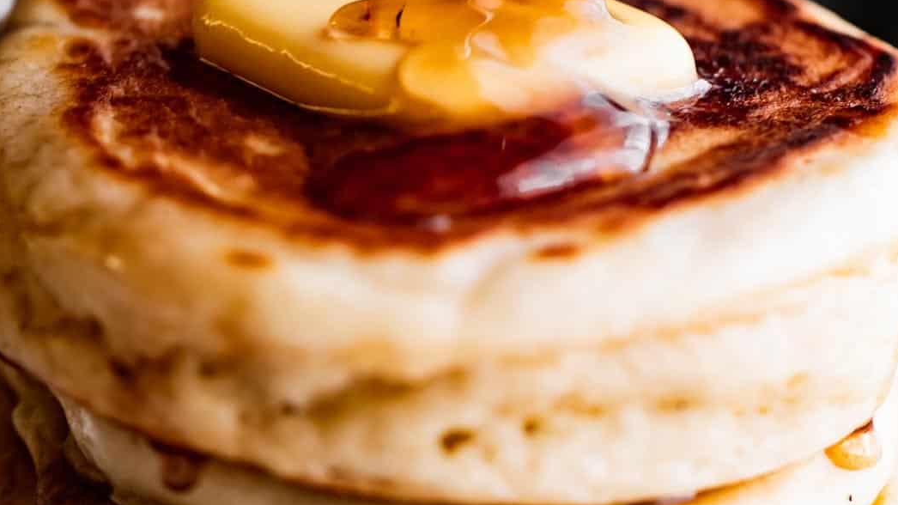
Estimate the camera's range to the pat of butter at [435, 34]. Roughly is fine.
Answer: 28 cm
